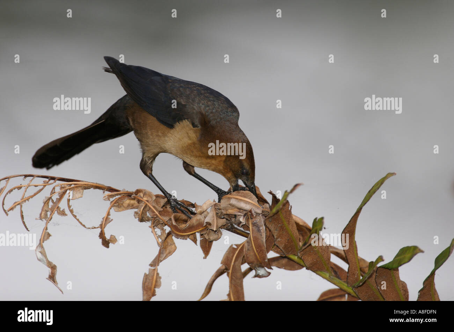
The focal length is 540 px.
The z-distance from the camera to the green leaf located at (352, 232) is 50.1 cm.
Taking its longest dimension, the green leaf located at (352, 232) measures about 11.1 cm.
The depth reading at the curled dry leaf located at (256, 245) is 48.8 cm.
